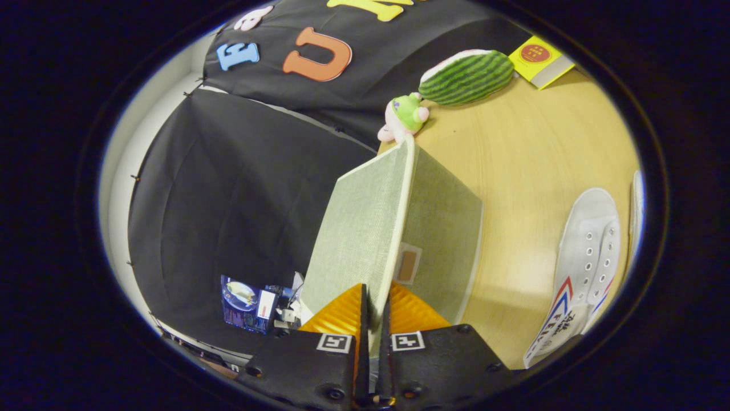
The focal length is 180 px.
[request] Camera-to-small green-and-pink plush toy at pixel column 406, row 117 range?
[reply] Somewhere near 18.4 inches.
[request] As seen in the photo, which lies farther from the camera: the grey-green fabric box lid at pixel column 365, row 228 or the surface at column 378, row 236?
[reply] The grey-green fabric box lid at pixel column 365, row 228 sits farther back.
[request] I'm wondering how far the small green-and-pink plush toy at pixel column 406, row 117 is from the surface at column 255, row 140.
[reply] 30.9 inches
[request] What's the depth to the surface at column 382, row 117?
[reply] That's 31.1 inches.
[request] the depth at the surface at column 325, row 328?
[reply] Roughly 2.9 inches.
[request] i need the depth for the surface at column 255, row 140
[reply] The depth is 30.5 inches.
[request] Is the surface at column 268, row 156 nearer the camera than the surface at column 351, row 322, or is it the reverse?
[reply] The surface at column 351, row 322 is closer to the camera.
[request] Estimate depth: the surface at column 359, row 225.
[reply] Estimated at 7.2 inches.
